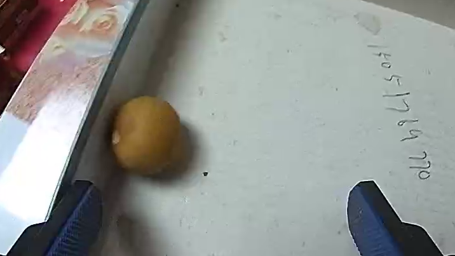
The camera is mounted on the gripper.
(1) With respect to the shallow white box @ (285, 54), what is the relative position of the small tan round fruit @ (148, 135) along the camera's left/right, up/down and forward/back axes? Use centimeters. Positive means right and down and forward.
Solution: [-5, 3, -4]
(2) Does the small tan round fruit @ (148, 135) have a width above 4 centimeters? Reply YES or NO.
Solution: NO
